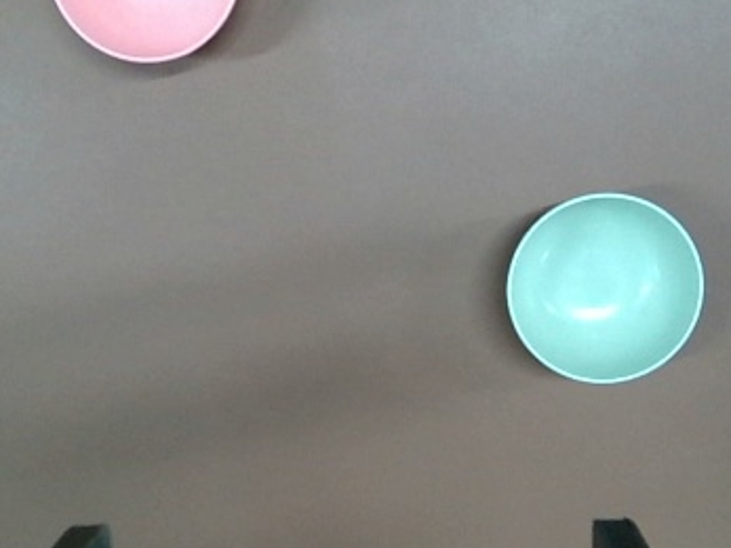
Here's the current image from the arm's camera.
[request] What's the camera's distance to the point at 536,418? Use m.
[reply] 0.635 m
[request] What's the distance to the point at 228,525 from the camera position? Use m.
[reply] 0.681 m
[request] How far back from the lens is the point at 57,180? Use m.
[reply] 0.637 m
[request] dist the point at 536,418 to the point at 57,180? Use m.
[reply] 0.413 m
